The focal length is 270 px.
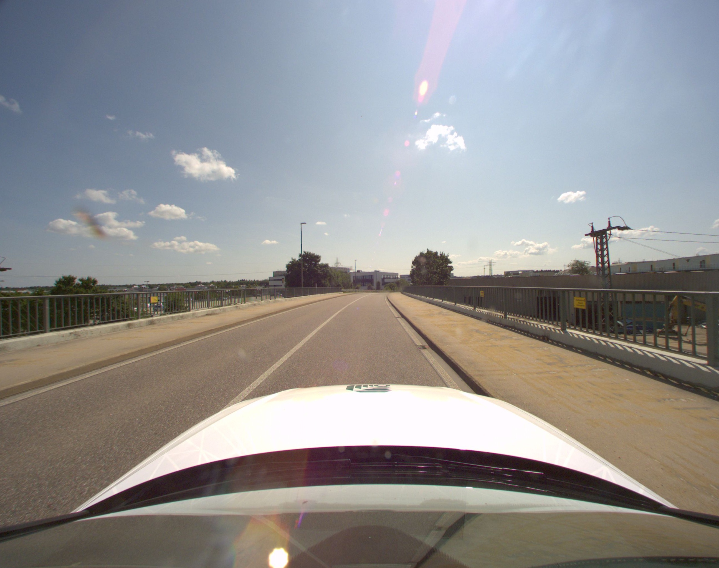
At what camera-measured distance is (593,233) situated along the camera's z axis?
19.6 metres

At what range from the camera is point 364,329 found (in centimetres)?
883

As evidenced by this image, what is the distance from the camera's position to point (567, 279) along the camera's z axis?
191 feet

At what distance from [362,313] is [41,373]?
10.9 meters

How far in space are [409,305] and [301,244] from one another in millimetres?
17948

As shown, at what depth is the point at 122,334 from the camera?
7658 millimetres

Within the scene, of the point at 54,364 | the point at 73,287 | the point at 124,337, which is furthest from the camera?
the point at 73,287

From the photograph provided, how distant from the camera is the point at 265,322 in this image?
10.8m

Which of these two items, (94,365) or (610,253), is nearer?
(94,365)

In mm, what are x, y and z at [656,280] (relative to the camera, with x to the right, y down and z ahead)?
(56194, -404, 51839)

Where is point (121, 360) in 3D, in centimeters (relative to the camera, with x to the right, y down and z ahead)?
(-492, 156, 544)

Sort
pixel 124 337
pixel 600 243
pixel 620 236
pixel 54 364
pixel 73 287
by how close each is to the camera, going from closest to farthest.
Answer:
pixel 54 364, pixel 124 337, pixel 620 236, pixel 600 243, pixel 73 287

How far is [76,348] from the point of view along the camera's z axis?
597cm

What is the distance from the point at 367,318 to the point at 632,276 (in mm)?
67460

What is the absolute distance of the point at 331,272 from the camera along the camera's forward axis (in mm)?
56109

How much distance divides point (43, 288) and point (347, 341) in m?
62.4

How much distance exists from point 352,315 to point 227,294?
7093 millimetres

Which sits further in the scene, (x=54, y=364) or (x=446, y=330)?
(x=446, y=330)

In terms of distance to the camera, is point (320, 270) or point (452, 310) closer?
point (452, 310)

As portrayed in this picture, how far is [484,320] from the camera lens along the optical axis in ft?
29.5

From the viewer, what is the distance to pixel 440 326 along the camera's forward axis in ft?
27.5

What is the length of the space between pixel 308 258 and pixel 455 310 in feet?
135

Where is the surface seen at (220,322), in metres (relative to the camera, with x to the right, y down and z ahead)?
(-5.27, 1.45, 9.82)
